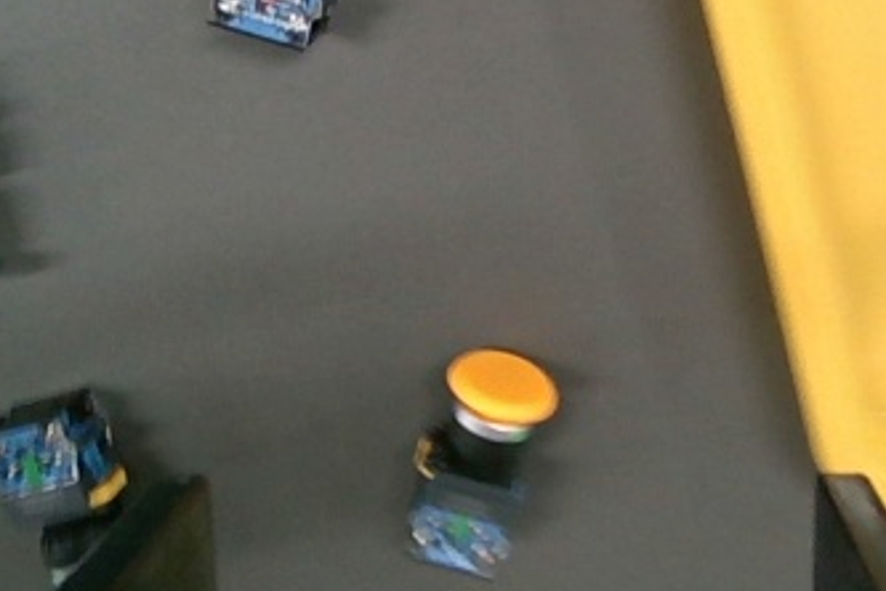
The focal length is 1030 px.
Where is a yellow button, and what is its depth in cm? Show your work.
Location: (496, 384)
Endpoints: (447, 369), (556, 406)
Apparent size = √((556 - 447)² + (406 - 369)²) = 115 px
Actual size ≈ 4.2 cm
Distance = focal length × actual size / apparent size = 1030 × 4.2 / 115 = 37.6 cm
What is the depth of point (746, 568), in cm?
42.2
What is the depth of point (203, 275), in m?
0.386
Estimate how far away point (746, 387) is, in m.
0.400
